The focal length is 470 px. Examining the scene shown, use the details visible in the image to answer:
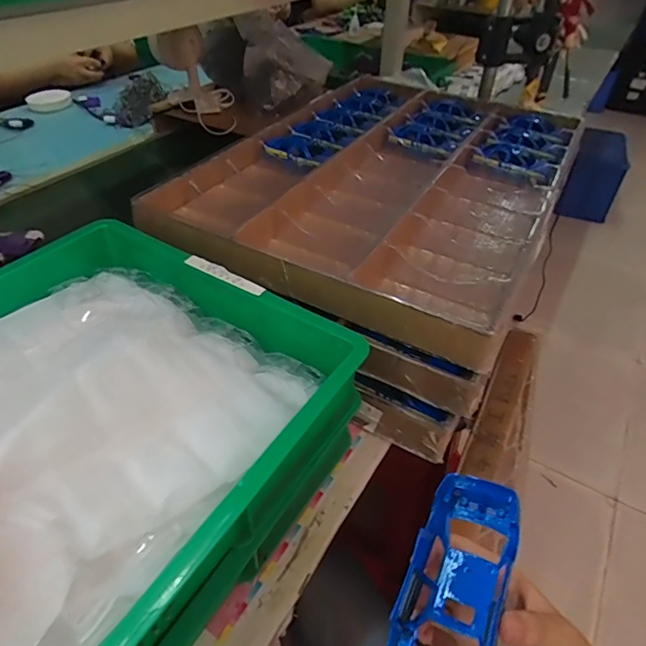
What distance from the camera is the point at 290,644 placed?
694mm

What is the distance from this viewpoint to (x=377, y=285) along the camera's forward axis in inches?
22.18

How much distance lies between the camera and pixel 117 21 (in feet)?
3.94

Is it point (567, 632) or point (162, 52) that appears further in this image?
point (162, 52)

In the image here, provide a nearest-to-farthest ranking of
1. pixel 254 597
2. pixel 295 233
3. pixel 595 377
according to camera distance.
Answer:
pixel 254 597 < pixel 295 233 < pixel 595 377

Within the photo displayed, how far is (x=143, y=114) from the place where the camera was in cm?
118.4

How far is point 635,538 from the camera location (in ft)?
4.07

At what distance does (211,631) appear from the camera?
0.38 meters

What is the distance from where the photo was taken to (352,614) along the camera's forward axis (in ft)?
1.94

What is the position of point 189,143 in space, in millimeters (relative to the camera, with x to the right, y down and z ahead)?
(-336, -449, 1176)

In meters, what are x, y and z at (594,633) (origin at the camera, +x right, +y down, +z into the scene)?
(0.630, 0.718, 1.087)

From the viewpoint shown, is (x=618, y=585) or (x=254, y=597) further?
(x=618, y=585)

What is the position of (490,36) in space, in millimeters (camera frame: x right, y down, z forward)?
(318, -545, 891)

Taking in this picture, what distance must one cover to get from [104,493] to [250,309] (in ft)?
0.69

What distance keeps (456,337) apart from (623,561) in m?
1.14

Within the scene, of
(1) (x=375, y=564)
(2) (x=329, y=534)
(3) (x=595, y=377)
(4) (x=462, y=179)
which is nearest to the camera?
(2) (x=329, y=534)

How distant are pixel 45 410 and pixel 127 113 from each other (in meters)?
1.07

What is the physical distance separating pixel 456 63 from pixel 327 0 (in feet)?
3.83

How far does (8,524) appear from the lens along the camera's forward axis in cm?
28.2

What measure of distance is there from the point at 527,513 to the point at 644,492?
35.9 cm

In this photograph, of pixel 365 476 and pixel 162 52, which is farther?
pixel 162 52

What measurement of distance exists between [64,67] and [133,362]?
1.31 m

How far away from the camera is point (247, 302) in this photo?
1.518 feet
